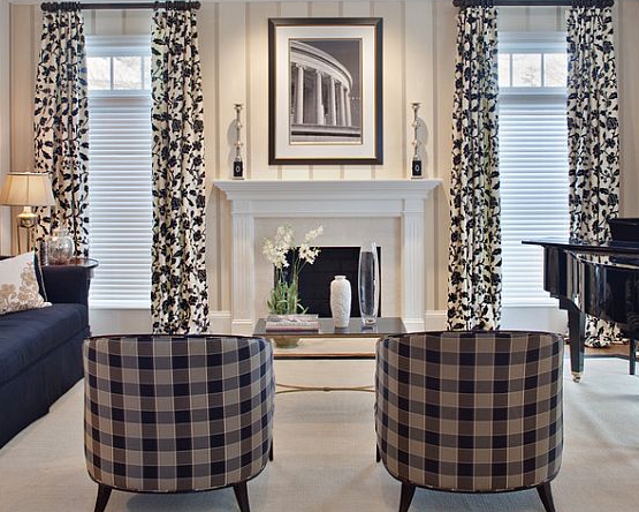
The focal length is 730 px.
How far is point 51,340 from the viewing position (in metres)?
4.40

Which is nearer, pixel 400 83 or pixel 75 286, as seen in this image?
pixel 75 286

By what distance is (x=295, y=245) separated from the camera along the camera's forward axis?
643 centimetres

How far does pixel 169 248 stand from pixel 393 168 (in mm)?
2065

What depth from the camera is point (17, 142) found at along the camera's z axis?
6.52m

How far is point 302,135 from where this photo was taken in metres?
6.44

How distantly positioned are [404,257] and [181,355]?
396 centimetres

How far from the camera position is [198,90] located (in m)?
6.33

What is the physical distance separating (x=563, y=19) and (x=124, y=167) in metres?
4.08

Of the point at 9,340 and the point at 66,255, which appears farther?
the point at 66,255

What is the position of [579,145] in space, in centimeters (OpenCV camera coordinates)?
(224, -95, 630)

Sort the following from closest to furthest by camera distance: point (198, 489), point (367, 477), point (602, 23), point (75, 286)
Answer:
point (198, 489), point (367, 477), point (75, 286), point (602, 23)

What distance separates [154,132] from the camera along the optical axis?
6354 mm

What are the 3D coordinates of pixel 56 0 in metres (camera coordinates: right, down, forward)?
(-2.28, -2.21, 6.42)

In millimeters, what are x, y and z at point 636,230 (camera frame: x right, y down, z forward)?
(2040, -167, 4705)

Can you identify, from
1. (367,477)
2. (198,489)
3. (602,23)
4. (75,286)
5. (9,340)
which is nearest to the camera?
(198,489)

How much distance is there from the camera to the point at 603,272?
3.58 metres

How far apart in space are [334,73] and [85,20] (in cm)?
223

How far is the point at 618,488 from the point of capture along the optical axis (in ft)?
10.2

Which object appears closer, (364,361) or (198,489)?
(198,489)

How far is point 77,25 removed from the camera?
6364 millimetres

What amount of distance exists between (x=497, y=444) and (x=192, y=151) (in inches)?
171

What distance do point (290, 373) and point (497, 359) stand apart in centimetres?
281
